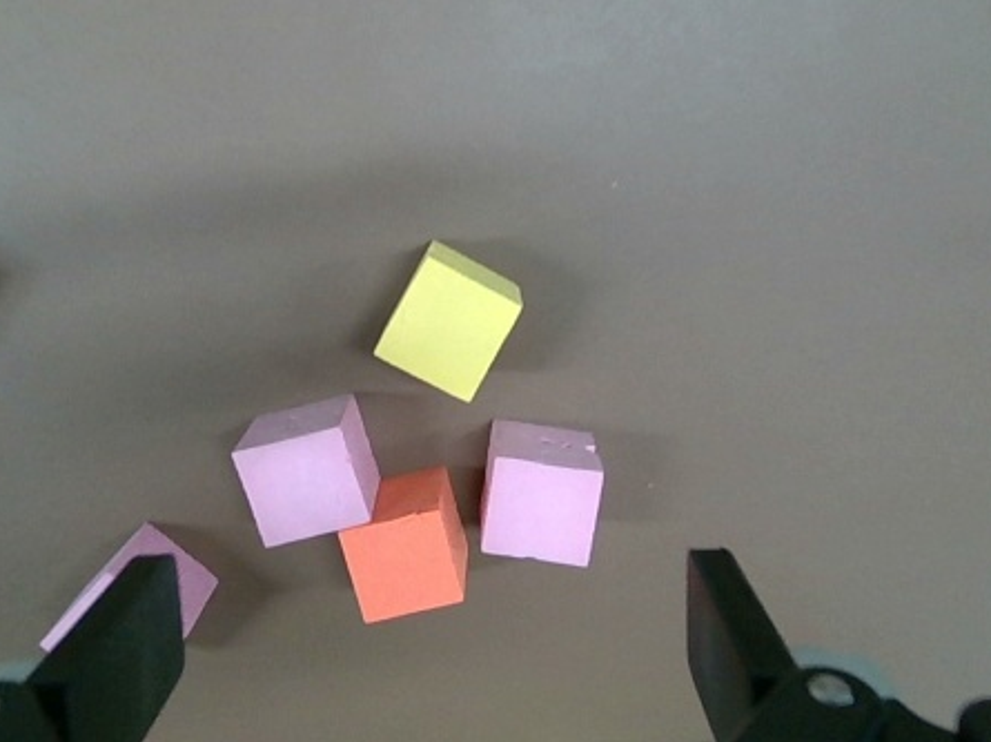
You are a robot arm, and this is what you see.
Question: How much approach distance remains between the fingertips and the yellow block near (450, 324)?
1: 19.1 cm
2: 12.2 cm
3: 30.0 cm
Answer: 3

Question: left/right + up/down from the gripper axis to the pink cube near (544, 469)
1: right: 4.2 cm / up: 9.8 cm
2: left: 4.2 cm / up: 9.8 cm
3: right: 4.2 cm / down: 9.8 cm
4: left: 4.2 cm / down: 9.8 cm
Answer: 3

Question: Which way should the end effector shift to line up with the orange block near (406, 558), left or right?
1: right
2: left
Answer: 2

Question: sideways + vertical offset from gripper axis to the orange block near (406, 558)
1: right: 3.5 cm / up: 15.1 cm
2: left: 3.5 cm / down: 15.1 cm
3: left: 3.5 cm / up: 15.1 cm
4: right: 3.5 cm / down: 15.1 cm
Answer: 2

